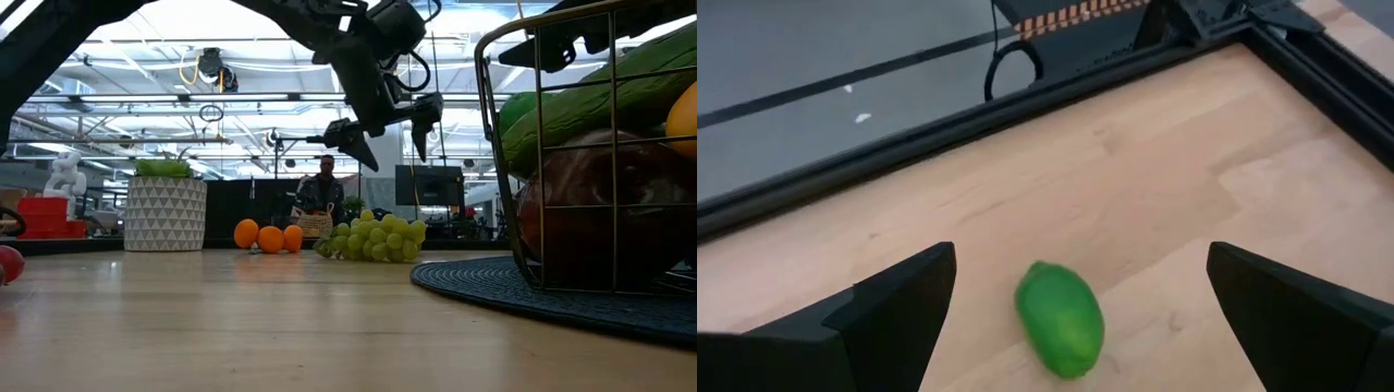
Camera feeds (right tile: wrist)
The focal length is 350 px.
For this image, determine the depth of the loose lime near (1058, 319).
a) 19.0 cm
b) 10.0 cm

a)

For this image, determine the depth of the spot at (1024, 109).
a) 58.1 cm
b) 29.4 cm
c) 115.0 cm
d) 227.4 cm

b)

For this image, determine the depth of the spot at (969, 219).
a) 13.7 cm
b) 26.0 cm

b)

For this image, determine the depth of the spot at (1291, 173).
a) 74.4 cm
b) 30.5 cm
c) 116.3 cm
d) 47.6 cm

b)

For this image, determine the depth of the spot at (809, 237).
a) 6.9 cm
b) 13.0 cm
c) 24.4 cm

c)

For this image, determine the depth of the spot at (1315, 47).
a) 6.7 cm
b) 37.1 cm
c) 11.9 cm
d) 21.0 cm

b)

